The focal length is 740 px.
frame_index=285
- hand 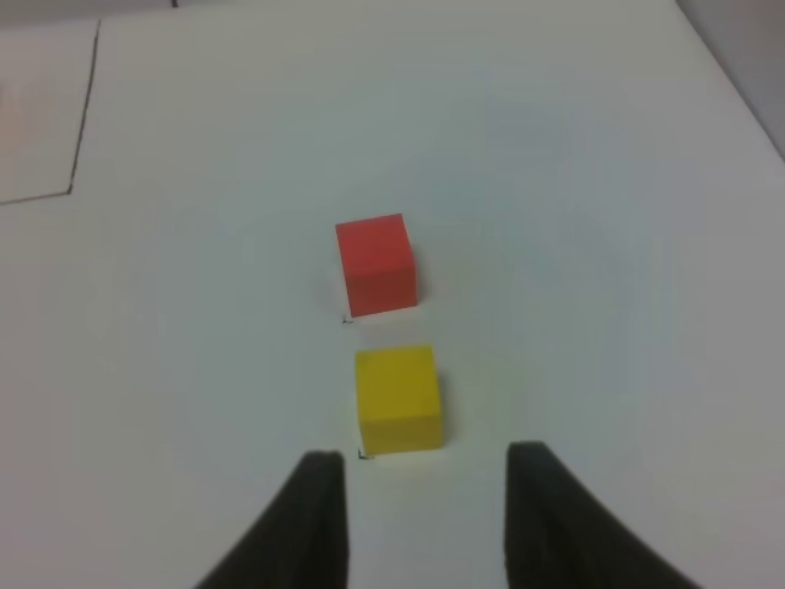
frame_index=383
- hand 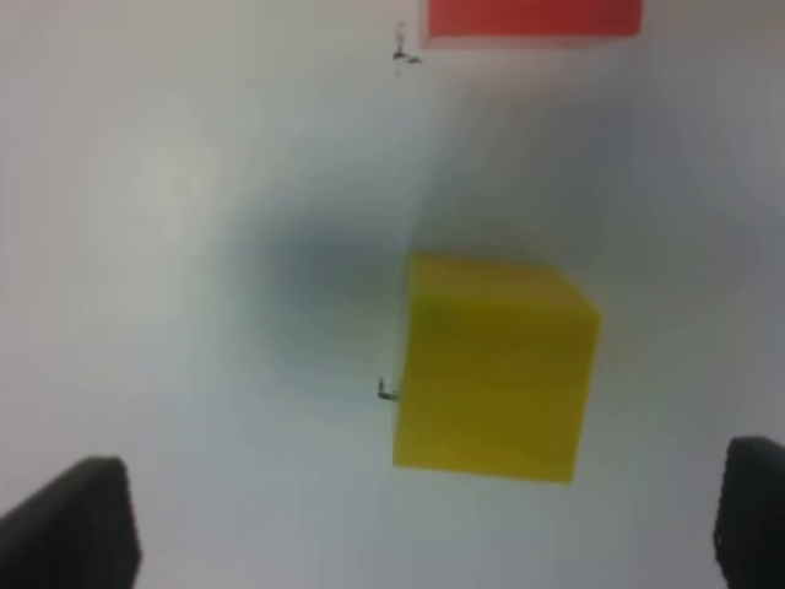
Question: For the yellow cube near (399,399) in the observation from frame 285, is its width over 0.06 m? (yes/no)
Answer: no

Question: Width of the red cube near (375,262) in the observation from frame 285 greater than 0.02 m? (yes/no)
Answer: yes

